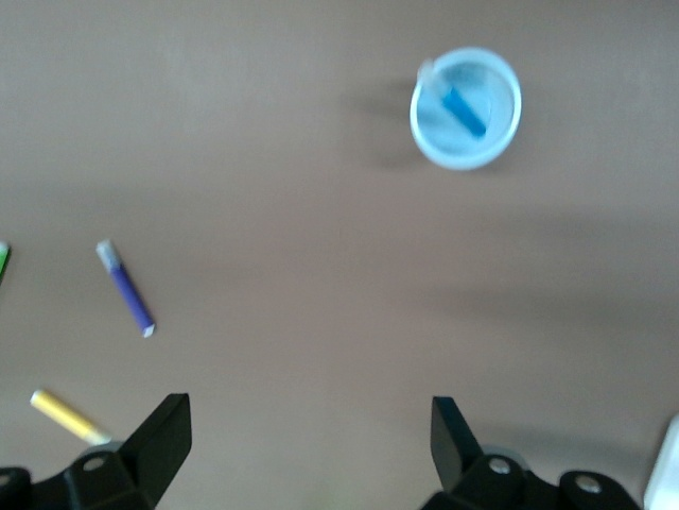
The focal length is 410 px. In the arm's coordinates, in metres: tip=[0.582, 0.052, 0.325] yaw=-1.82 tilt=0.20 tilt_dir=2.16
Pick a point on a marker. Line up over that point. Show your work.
Marker: pixel (464, 111)
Spot straight below the gripper: (368, 233)
Gap right in the image ≈ 0.091 m
Gap up in the image ≈ 0.129 m
Image right, in the arm's axes = (cos(yaw), sin(yaw)) = (cos(-1.82), sin(-1.82)) = (-0.247, -0.969)
Image up, in the arm's axes = (-sin(yaw), cos(yaw)) = (0.969, -0.247)
Move = gap right × image right + gap up × image up = 0.091 × (-0.247, -0.969) + 0.129 × (0.969, -0.247) = (0.103, -0.120) m
Target = tip + move = (0.582, 0.052) + (0.103, -0.120) = (0.685, -0.068) m
Length of the move = √(0.103² + (-0.120)²) = 0.158 m
Lined up before moving (within 0.02 m)? 0.158 ≥ 0.02, so no
